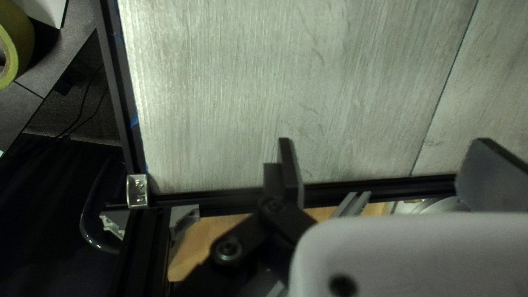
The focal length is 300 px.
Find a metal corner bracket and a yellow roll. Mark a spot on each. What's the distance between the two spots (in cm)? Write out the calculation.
Metal corner bracket: at (137, 191), depth ≈ 30.4 cm
Yellow roll: at (19, 41), depth ≈ 31.3 cm
Gap in the image plane ≈ 20.2 cm
Depth gap = 31.3 − 30.4 = 0.9 cm
Distance = √(gap in the image plane² + depth gap²) = √(20.2² + 0.9²) = 20.2 cm
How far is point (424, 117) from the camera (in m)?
0.32
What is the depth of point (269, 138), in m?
0.30
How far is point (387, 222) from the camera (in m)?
0.08
